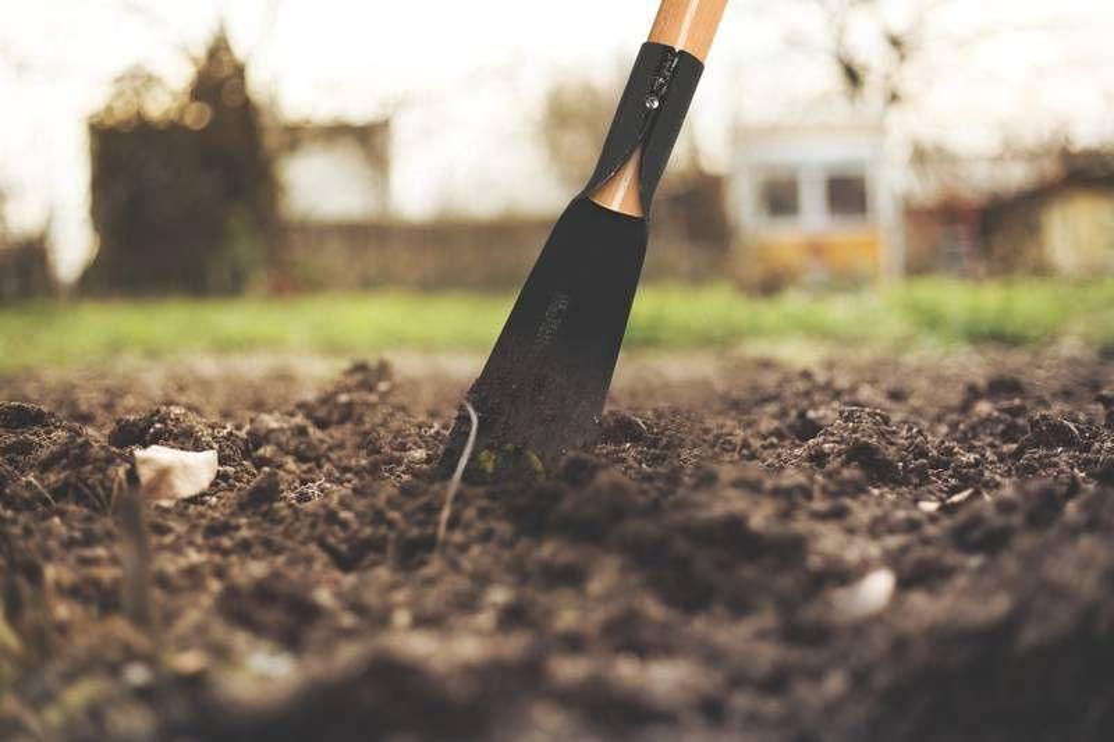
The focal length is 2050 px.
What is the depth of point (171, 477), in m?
1.22
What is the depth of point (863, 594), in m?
1.03
